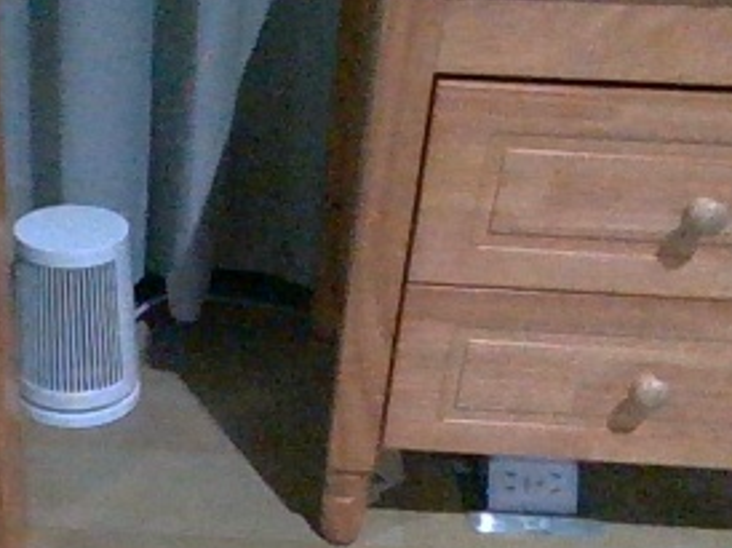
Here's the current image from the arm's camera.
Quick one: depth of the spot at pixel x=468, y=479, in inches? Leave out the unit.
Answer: 37.9
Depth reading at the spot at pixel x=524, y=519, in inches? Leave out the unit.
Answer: 36.2
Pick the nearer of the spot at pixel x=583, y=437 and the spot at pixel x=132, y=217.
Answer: spot at pixel x=583, y=437
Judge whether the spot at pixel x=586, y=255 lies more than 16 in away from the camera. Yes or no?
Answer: yes
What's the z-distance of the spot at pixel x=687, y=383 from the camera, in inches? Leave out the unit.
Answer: 32.7
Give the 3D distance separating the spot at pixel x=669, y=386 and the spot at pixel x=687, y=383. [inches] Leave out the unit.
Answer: 0.5
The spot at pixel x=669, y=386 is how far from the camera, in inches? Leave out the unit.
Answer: 32.8
